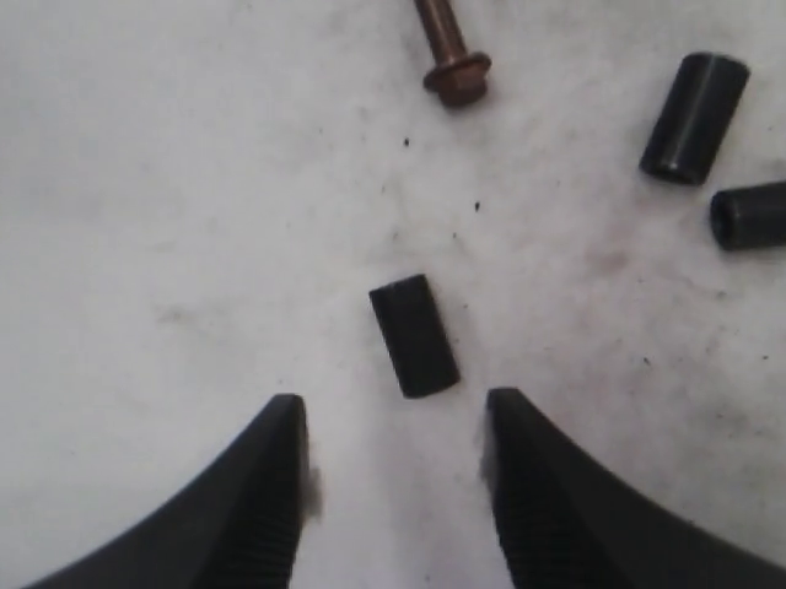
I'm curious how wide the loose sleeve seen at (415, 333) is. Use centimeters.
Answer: 1.7 cm.
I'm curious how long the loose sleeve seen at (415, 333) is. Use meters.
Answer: 0.033 m.
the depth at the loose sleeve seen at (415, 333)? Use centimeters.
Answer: 17.1 cm.
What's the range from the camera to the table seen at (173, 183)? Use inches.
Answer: 7.7 in.
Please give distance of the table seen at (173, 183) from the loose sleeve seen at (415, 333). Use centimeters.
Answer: 9.2 cm.
